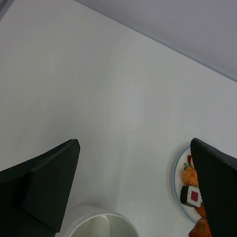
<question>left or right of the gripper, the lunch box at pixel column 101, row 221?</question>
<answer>left</answer>
